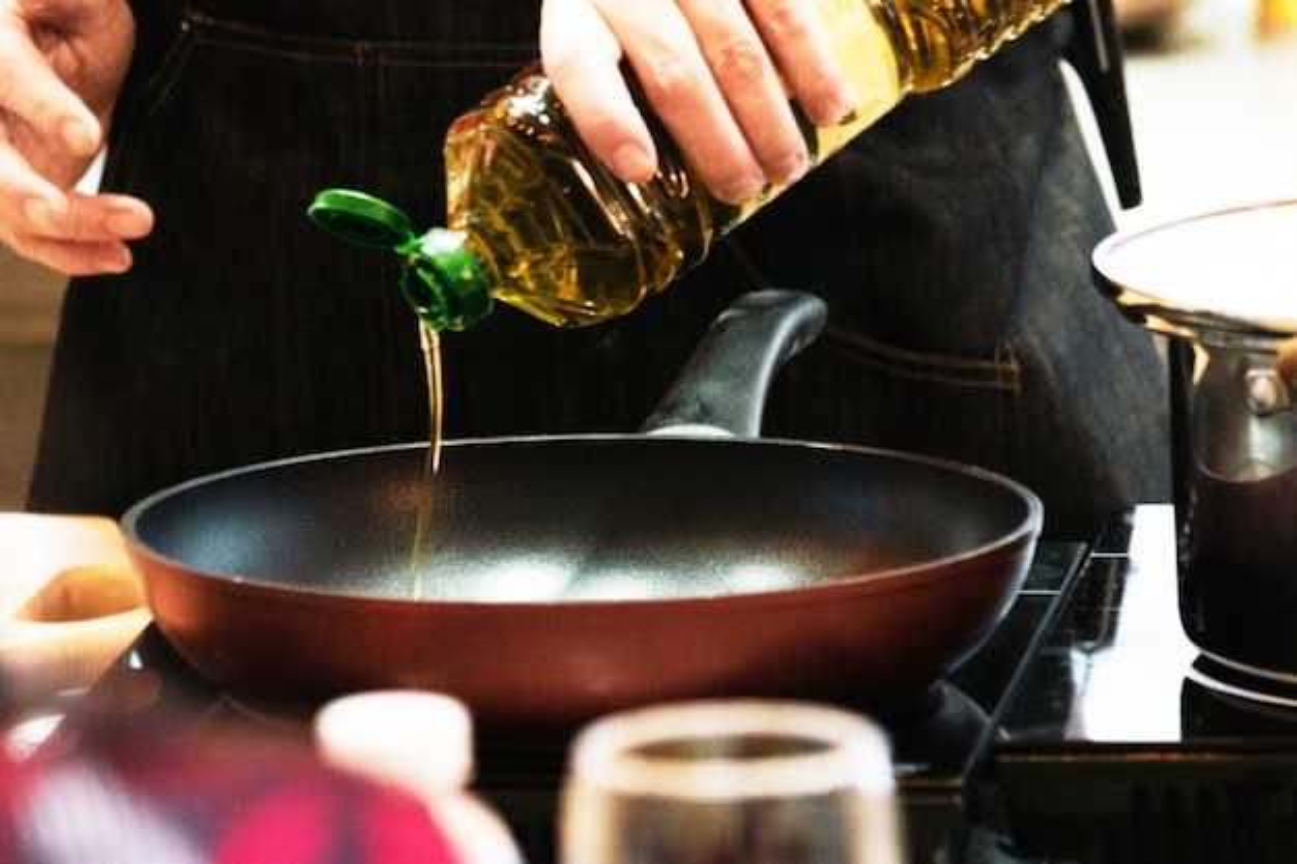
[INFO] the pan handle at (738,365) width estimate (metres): 0.031
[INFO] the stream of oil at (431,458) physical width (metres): 0.004
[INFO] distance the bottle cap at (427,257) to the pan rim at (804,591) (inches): 7.1
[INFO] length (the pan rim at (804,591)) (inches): 10.7
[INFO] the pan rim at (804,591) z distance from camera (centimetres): 89.3
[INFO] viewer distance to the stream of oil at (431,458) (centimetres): 107.9
